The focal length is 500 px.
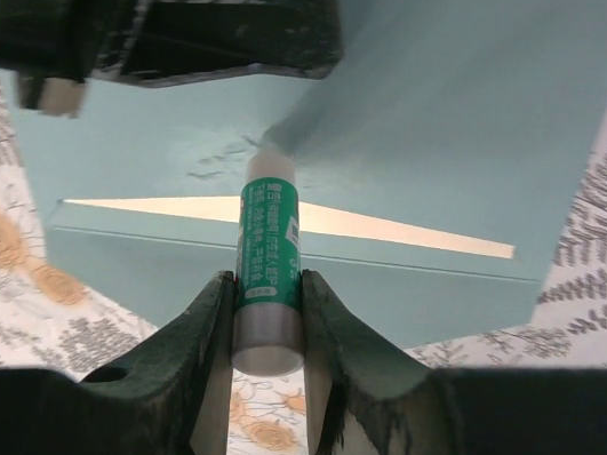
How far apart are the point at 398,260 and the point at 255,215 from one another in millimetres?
80

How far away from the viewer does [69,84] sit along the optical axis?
0.08m

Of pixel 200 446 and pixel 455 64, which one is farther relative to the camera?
pixel 455 64

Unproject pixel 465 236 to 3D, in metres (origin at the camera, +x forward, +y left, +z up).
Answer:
(0.195, -0.062, -0.003)

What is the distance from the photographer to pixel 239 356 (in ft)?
0.41

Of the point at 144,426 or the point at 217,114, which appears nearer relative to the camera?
the point at 144,426

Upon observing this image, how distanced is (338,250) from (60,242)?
0.14m

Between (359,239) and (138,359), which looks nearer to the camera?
(138,359)

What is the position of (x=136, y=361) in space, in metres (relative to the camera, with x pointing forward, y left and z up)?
(0.079, 0.027, -0.022)

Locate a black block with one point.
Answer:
(159, 8)

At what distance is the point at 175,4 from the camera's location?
0.11 m

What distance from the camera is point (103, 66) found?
3.84 inches

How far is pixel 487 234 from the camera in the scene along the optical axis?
0.19 meters

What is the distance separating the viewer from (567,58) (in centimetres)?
15.5

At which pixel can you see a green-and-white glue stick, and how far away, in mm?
(269, 242), 141 mm

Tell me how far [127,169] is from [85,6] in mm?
128

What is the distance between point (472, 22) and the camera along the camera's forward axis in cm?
15.3

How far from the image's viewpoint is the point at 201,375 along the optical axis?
0.262 ft

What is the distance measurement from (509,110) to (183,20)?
4.30 inches
